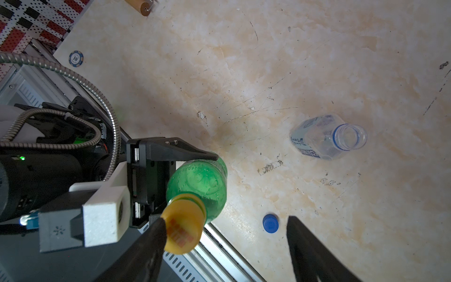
(1) Assuming identical actual sizes, which would cover more pixels: the green bottle near [203, 180] or the blue cap near [270, 222]?
Solution: The green bottle.
(2) Dragging both straight at the camera, does the blue cap near [270, 222] reach it before the green bottle near [203, 180]?
Solution: No.
